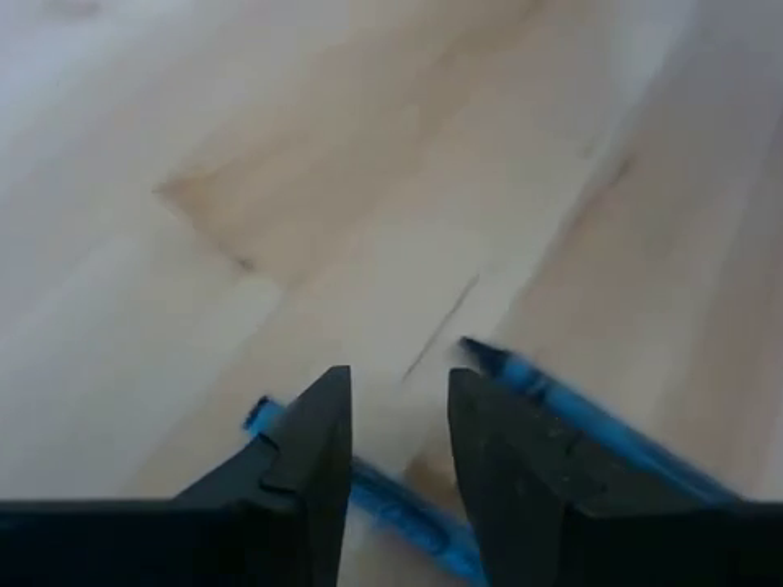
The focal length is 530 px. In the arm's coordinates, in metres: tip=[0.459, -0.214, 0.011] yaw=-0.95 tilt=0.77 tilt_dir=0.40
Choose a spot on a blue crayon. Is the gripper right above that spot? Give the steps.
Blue crayon: pixel (506, 367)
Where the gripper would land: (391, 399)
Offset right in the picture ≈ 0.025 m
Offset up in the picture ≈ 0.007 m
Picture right, in the arm's axes = (cos(yaw), sin(yaw)) = (cos(-0.95), sin(-0.95)) = (0.582, -0.813)
Picture up, in the arm's axes = (-sin(yaw), cos(yaw)) = (0.813, 0.582)
Move = offset right × picture right + offset up × picture up = 0.025 × (0.582, -0.813) + 0.007 × (0.813, 0.582) = (0.020, -0.016) m
New position = tip + move = (0.459, -0.214) + (0.020, -0.016) = (0.479, -0.230) m
Length of the move = √(0.020² + (-0.016)²) = 0.026 m
Lined up (within 0.02 m)? 0.026 ≥ 0.02, so no
